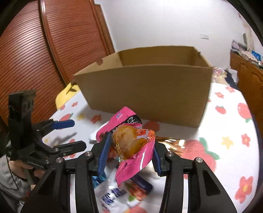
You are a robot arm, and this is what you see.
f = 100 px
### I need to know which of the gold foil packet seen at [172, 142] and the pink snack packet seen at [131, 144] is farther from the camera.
It's the gold foil packet.

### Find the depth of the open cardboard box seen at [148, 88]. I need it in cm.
Somewhere near 15.9 cm.

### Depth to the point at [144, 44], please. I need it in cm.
175.5 cm from the camera.

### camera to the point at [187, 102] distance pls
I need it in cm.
Its depth is about 14.1 cm.

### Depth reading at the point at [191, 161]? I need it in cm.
About 6.5 cm from the camera.

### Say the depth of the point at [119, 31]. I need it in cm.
It's 172.7 cm away.

